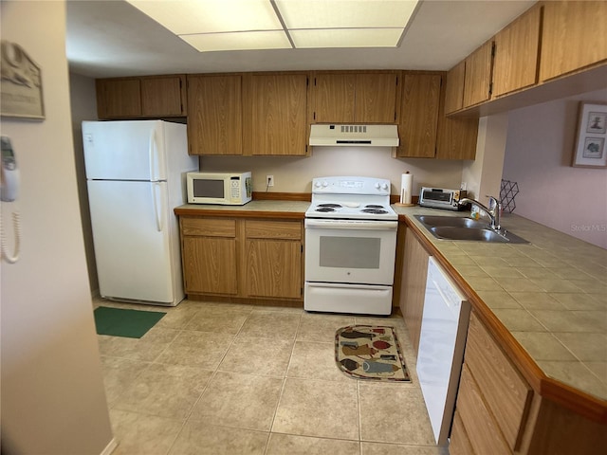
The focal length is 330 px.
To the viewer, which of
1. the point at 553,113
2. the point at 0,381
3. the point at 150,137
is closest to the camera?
the point at 0,381

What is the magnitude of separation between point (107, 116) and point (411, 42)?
9.35 feet

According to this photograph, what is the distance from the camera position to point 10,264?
108 cm

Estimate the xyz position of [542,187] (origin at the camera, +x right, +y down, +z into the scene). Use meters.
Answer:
(2.40, -0.40, 3.30)

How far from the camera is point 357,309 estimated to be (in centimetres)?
289

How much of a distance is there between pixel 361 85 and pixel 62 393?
2.87m

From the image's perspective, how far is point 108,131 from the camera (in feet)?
9.02

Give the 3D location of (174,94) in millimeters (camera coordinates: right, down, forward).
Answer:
(-1221, -1256, 3098)

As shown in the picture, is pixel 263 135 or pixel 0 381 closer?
pixel 0 381

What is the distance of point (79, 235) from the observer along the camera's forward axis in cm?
134

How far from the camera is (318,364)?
225 centimetres

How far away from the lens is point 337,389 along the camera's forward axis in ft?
6.63

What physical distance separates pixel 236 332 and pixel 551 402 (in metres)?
2.21

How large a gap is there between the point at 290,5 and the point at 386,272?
204cm

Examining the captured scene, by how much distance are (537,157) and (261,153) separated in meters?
2.71

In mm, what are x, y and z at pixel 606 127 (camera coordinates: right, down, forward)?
(2909, -961, 3154)

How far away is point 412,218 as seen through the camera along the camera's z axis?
259cm

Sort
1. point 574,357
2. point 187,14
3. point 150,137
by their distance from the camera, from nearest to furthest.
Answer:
point 574,357, point 187,14, point 150,137

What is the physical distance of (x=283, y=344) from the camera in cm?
249

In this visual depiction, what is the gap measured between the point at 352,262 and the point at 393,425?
4.27 feet

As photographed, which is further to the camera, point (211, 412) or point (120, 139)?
point (120, 139)

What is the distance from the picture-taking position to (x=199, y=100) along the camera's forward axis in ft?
10.1

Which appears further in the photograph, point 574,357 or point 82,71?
point 82,71
